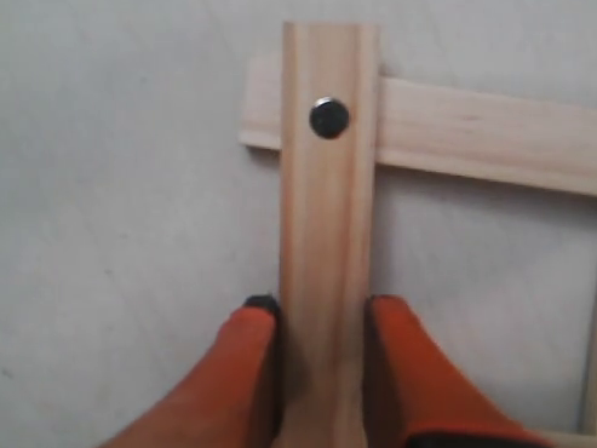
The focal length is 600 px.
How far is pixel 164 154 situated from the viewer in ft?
0.409

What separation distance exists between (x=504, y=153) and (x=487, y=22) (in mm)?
29

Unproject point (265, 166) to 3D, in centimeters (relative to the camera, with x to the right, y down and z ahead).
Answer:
(-0.7, -1.2, 12.7)

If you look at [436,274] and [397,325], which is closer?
[397,325]

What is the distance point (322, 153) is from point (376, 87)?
0.050ft

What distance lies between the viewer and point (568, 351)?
146mm

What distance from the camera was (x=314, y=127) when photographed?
0.352 ft

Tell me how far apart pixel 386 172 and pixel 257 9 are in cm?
4.4

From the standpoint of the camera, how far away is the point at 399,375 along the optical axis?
0.088 metres

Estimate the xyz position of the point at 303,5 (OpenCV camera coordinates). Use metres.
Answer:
(0.001, -0.044, 0.117)

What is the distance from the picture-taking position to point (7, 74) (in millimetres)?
118

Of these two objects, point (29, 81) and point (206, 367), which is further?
point (29, 81)

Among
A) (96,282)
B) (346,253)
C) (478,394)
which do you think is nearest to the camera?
(478,394)

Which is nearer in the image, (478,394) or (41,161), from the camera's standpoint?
(478,394)

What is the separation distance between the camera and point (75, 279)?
13.2 cm

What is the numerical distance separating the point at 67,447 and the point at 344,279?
80mm

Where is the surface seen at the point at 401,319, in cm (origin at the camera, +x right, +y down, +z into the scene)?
(1.8, 1.7, 10.6)

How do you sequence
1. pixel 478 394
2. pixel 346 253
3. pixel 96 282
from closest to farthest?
pixel 478 394, pixel 346 253, pixel 96 282

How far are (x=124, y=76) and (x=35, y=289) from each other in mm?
49

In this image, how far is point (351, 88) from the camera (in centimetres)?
10.6

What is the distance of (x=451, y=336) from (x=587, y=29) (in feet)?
0.246

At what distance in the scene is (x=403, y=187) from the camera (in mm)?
131

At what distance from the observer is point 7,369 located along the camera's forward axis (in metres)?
0.137
